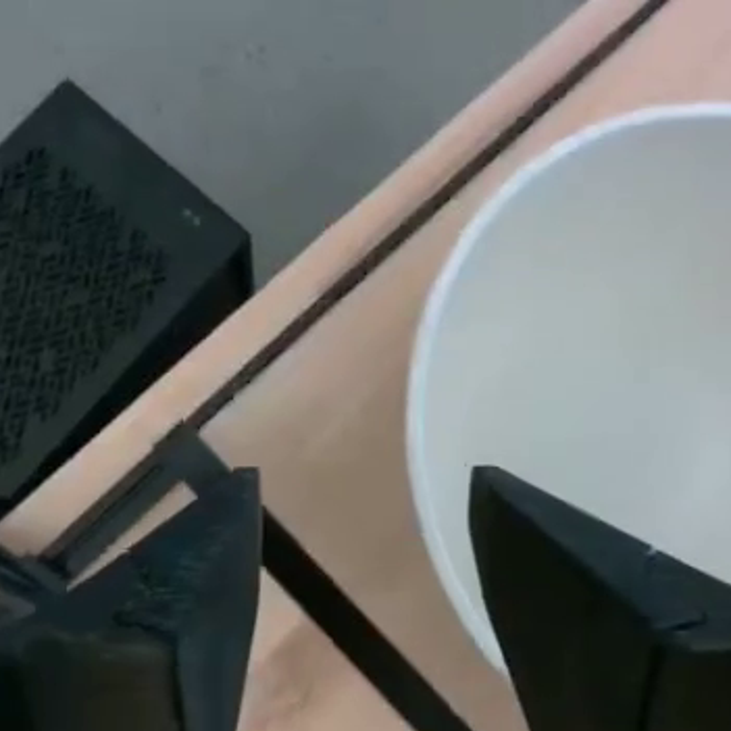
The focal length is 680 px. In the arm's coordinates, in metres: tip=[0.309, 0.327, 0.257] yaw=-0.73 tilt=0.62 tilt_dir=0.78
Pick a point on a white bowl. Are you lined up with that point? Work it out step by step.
White bowl: at (690, 340)
Going straight down, the gripper lands at: (327, 531)
Offset right in the image ≈ 0.106 m
Offset up in the image ≈ 0.054 m
Image right, in the arm's axes = (cos(yaw), sin(yaw)) = (cos(-0.73), sin(-0.73)) = (0.745, -0.667)
Image up, in the arm's axes = (-sin(yaw), cos(yaw)) = (0.667, 0.745)
Move = offset right * image right + offset up * image up = 0.106 * (0.745, -0.667) + 0.054 * (0.667, 0.745) = (0.115, -0.030) m
Target = tip + move = (0.309, 0.327) + (0.115, -0.030) = (0.424, 0.297) m
Length of the move = sqrt(0.115^2 + (-0.030)^2) = 0.119 m
Lined up (within 0.02 m)? 0.119 >= 0.02, so no
